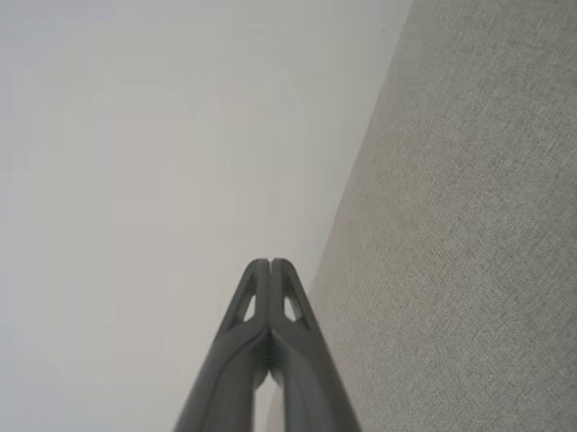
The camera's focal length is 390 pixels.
**Question:** Between the surface at (395, 131) and the surface at (521, 242), which is at greater depth? Tell me briefly.
**Answer:** The surface at (395, 131), by depth.

**Question:** Is the surface at (351, 241) farther from the camera than the surface at (265, 112)? True or false?
**Answer:** False.

**Question:** Which is the more faraway one, the surface at (415, 143) or the surface at (327, 191)? Answer in a sentence.
**Answer:** My answer is the surface at (327, 191).

**Question:** How far does the camera sit from the surface at (220, 212)? Answer in a sentence.
**Answer:** I'd estimate 671 millimeters.

